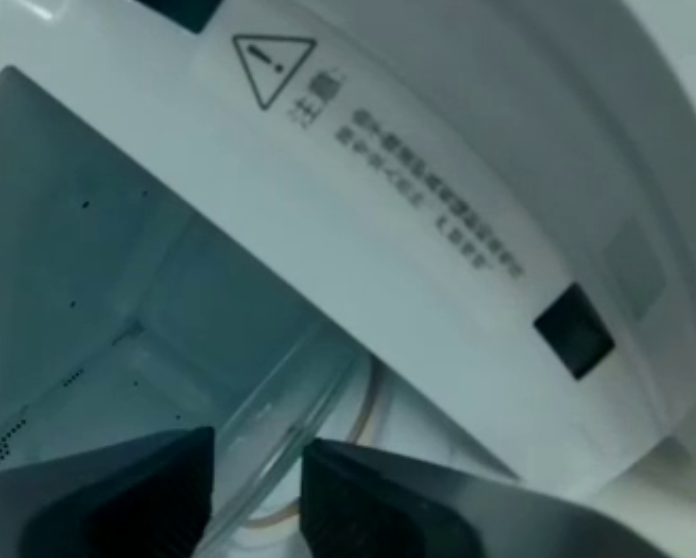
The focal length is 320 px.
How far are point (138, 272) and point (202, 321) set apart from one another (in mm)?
99

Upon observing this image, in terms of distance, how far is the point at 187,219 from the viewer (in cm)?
29.2

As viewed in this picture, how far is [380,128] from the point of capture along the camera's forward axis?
49 millimetres

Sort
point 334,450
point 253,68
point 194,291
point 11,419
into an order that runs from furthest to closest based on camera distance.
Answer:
point 194,291 > point 11,419 > point 334,450 > point 253,68

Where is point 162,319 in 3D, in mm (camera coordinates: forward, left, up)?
(347, 226, -52)

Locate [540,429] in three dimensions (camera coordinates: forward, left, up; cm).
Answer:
(7.4, -4.9, -3.6)

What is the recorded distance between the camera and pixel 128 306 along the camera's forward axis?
0.299 metres

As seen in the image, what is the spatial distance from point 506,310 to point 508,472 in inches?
2.41

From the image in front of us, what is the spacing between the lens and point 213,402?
1.167 feet

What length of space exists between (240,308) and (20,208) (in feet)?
0.914

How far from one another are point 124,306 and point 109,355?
0.195 ft

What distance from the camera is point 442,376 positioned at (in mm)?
68

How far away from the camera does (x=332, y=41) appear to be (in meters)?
0.042

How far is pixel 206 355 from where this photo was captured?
366 mm

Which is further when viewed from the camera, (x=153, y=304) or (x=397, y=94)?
(x=153, y=304)

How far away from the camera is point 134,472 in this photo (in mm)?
57

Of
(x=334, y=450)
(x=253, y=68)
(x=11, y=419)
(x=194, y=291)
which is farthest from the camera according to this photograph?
(x=194, y=291)

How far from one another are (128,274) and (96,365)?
108 mm

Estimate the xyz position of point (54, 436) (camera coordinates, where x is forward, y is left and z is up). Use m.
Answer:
(0.181, 0.238, -0.140)

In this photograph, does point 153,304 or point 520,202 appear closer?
point 520,202

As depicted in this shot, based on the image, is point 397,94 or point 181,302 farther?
point 181,302

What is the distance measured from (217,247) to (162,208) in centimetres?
8.5

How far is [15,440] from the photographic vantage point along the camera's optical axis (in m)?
0.148
